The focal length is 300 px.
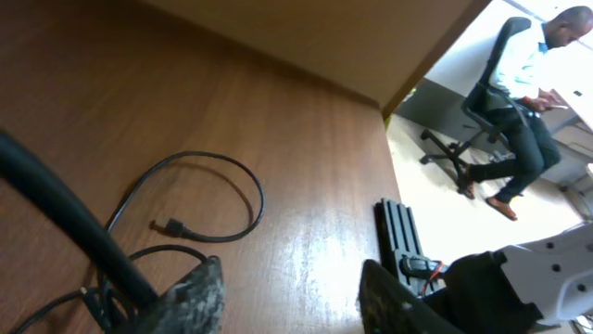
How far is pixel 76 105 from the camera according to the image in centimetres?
40.8

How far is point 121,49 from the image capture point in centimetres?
51.8

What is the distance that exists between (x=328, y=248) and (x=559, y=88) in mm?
2572

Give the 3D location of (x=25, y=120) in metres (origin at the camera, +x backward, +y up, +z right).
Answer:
(-0.366, 0.058, -0.334)

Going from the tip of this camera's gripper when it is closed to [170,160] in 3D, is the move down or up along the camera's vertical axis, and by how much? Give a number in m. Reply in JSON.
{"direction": "up", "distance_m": 0.044}

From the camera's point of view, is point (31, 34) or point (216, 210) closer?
point (216, 210)

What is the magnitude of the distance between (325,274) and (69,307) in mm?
275

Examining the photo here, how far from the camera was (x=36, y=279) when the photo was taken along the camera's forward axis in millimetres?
272

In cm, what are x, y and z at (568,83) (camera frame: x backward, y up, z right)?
(-209.1, 59.2, 190.4)

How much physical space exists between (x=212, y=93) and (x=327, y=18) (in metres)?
0.30

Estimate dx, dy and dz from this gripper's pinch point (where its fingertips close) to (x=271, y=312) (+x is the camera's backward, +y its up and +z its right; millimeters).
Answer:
(-242, -129, -27)

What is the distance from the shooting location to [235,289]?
337 millimetres

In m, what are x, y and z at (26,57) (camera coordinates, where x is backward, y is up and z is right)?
(-0.425, 0.156, -0.387)

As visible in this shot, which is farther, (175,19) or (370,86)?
(370,86)

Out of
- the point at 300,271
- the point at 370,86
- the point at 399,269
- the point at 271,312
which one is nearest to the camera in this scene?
the point at 271,312

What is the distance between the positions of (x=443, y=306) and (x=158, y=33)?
656 mm

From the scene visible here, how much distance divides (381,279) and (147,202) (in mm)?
348

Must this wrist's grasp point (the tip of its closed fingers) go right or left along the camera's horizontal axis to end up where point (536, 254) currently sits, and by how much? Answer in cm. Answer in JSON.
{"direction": "right", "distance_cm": 20.7}

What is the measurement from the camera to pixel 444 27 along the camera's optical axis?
62.2 centimetres

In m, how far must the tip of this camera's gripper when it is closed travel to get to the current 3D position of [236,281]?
0.28

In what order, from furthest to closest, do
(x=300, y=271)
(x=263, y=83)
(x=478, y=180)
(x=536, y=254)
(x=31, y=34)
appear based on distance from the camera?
(x=478, y=180) → (x=263, y=83) → (x=31, y=34) → (x=300, y=271) → (x=536, y=254)

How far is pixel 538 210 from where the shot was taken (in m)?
2.60

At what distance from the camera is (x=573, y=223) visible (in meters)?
2.69

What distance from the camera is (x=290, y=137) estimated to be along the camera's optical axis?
545 mm

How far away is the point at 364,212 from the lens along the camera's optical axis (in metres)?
0.50

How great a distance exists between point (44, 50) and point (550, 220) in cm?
339.3
